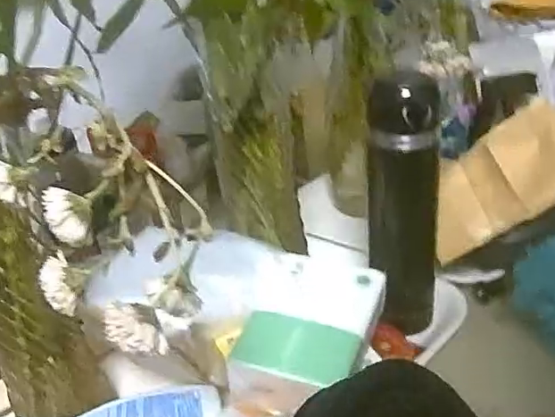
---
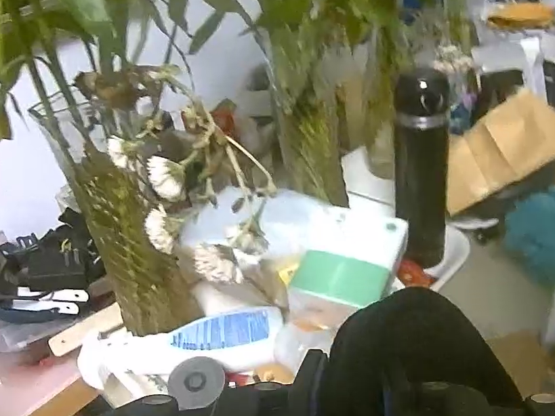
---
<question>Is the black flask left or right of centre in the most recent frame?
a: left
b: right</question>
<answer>b</answer>
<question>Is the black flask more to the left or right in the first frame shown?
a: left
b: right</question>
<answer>b</answer>
